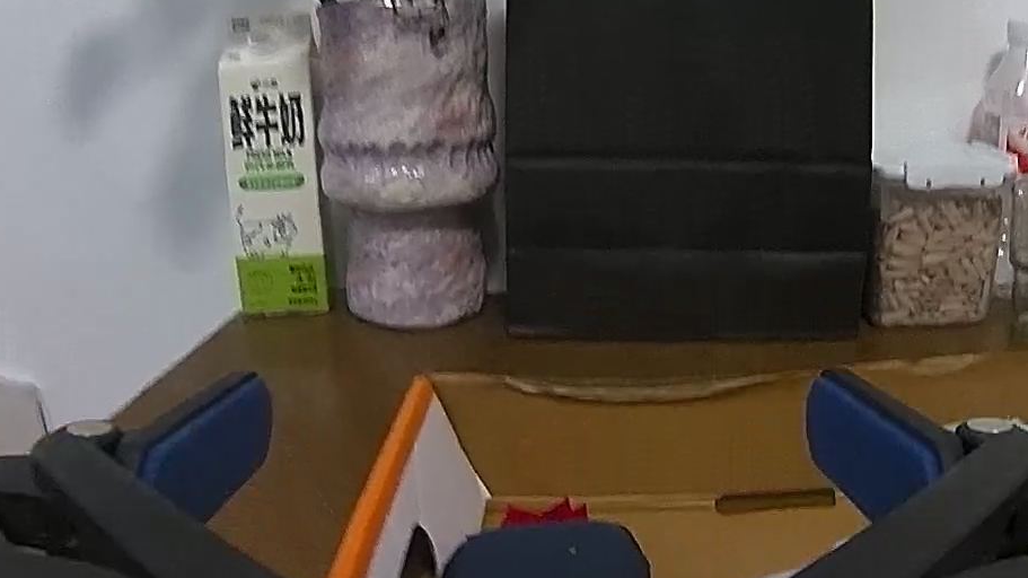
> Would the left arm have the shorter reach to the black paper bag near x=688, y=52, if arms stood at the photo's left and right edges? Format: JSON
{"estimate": "no"}
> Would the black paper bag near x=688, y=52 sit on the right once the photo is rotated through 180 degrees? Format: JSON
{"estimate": "no"}
